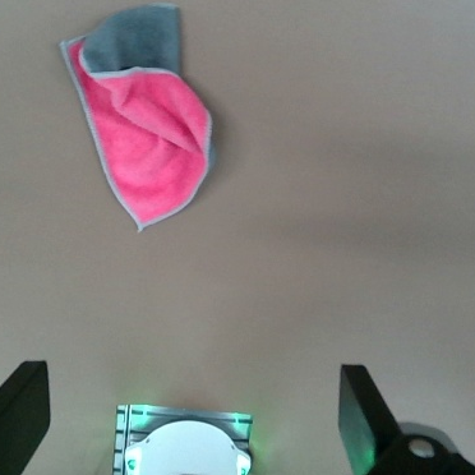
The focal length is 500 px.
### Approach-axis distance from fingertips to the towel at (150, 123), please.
14.4in along the approach axis.

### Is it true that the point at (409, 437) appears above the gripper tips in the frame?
No.

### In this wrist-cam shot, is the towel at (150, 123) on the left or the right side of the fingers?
Should be left.

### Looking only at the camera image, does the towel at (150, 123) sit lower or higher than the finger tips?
The towel at (150, 123) is higher in the camera image.

